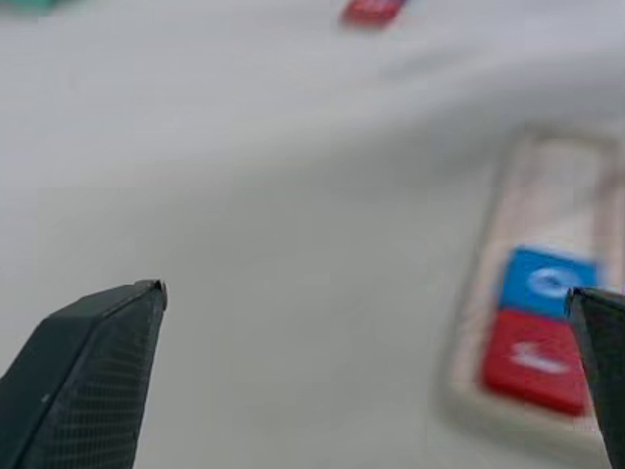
Tell me if the spot at column 76, row 325 is nearer to the camera than 16 cm.
A: Yes
B: No
A

How far is the spot at column 552, row 393 from where the picture was taken?
A: 8.3 cm
B: 16.8 cm
C: 34.0 cm
D: 4.1 cm
B

Depth reading at the spot at column 609, row 445?
A: 8.7 cm
B: 12.2 cm
A

Looking at this photo, what's the depth of the spot at column 31, row 2?
A: 39.0 cm
B: 79.3 cm
A

Which object lies further away from the lens, the spot at column 470, row 262 or the spot at column 20, row 386?
A: the spot at column 20, row 386
B: the spot at column 470, row 262
B

Tell me how far it is between the spot at column 20, row 386 and the spot at column 552, row 393.
A: 14.7 cm
B: 25.6 cm
A

Compute the depth of the spot at column 117, row 405 in camera coordinates.
A: 5.3 cm
B: 3.7 cm
C: 7.7 cm
D: 2.6 cm
C

